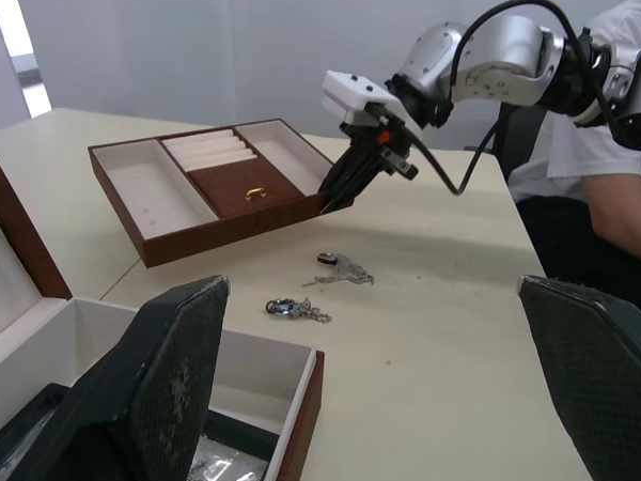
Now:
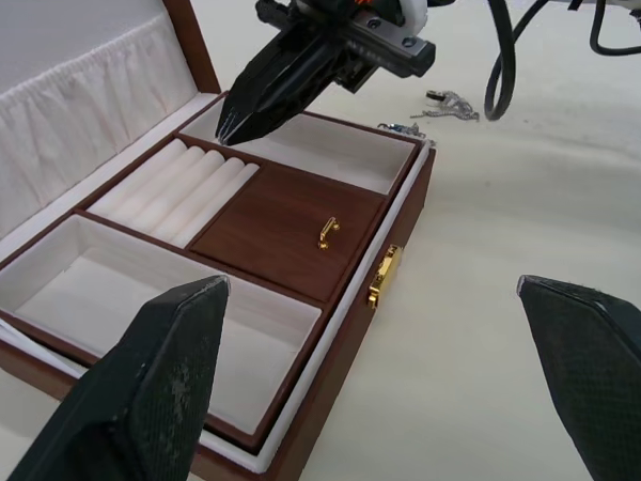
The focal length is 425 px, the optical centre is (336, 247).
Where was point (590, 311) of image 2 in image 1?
on the gripper
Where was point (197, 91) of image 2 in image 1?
[40, 296]
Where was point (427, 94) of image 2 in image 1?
[318, 258]
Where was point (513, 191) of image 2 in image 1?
[416, 371]
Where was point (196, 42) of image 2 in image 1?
[35, 245]
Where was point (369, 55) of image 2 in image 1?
moved
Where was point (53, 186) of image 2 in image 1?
out of view
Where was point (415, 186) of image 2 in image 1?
[300, 411]
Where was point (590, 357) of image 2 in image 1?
on the gripper
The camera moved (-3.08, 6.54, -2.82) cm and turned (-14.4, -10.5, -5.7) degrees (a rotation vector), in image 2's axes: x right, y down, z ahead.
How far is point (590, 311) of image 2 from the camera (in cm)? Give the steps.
Match in image 1: it moves with the camera, so can't triangulate
Depth by eye ≈ 7.4 cm
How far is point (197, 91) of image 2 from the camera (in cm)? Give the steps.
Match in image 1: (40, 296)
Lens distortion: small
With the camera's turn undone = (40, 296) rotated by (14.4, 10.5, 5.7) degrees = (143, 165)
Shift in y = 165 - 91 = 74 px
Pixels from centre = 165 - 247 = -82 px
Depth = (focal length × move down - pixels from centre × move ahead) / shift = (425 × 6.54 - (-82) × (-2.82)) / 74 = (2779.5 - 231.24) / 74 = 2548.26 / 74 = 34.4 cm
